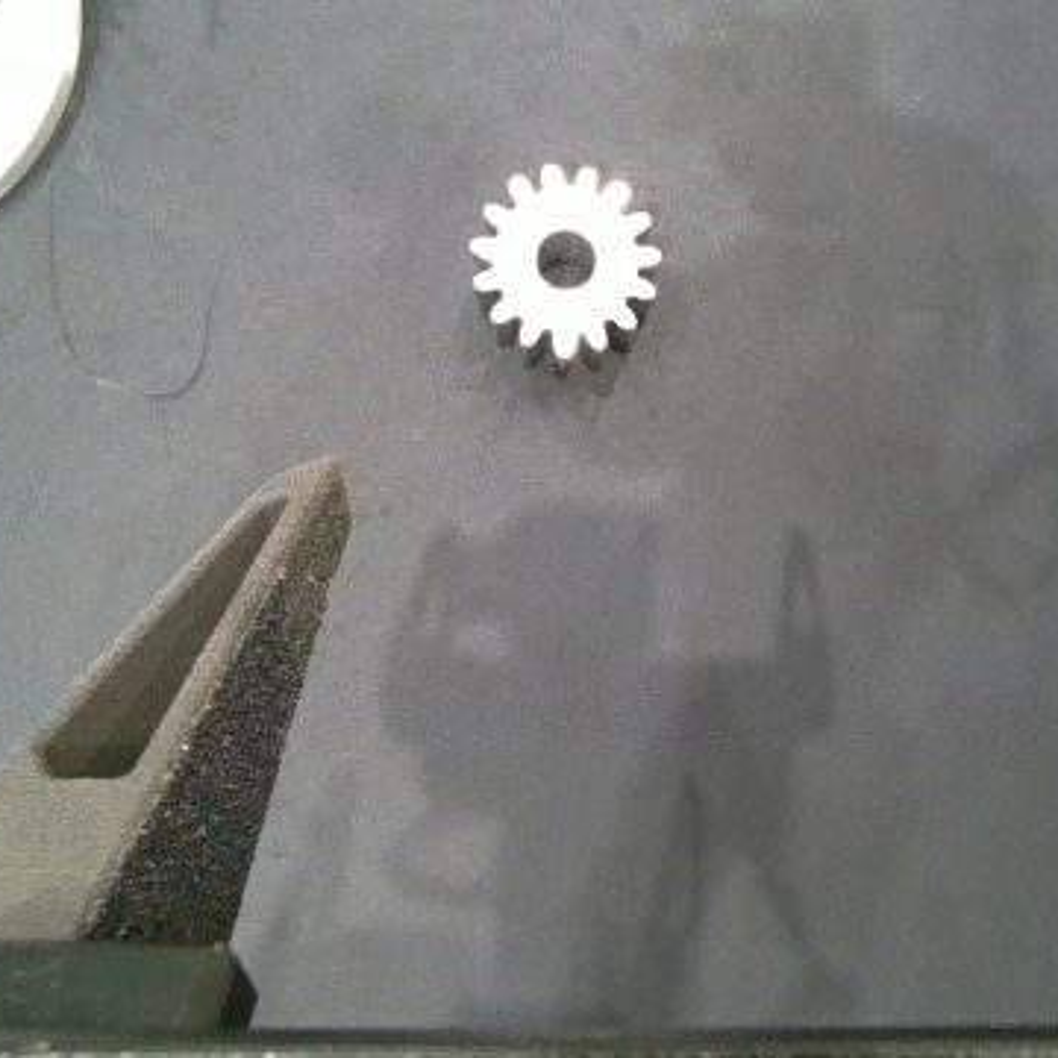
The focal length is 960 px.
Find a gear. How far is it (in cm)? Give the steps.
Pixel: (565, 283)
Opposite edges: (503, 331), (631, 189)
Size in the image = √((631 − 503)² + (331 − 189)²) = 191 px
Actual size ≈ 5.1 cm
Depth = focal length × actual size ÷ size in the image = 960 × 5.1 ÷ 191 = 25.6 cm
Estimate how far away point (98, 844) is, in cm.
7.1
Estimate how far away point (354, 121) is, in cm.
27.7
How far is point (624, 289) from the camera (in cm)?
25.4
